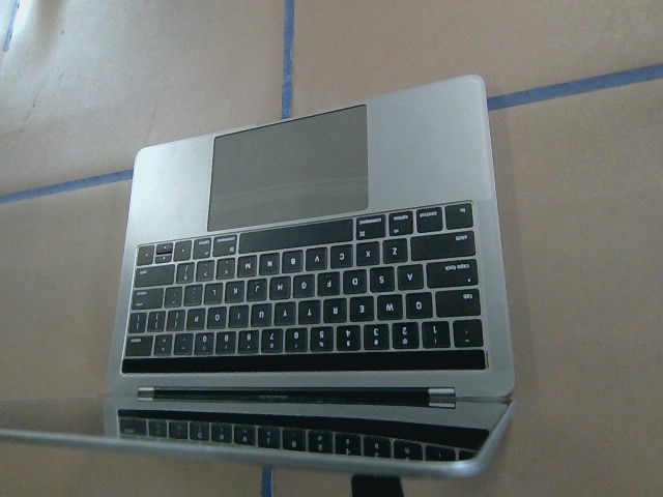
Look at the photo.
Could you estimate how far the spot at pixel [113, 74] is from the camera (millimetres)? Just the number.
500
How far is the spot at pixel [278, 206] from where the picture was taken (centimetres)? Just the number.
37
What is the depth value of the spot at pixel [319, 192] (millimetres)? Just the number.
356
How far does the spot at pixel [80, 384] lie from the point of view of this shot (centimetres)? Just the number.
40
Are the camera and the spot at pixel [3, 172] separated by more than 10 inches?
yep
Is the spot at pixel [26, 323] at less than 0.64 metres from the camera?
yep
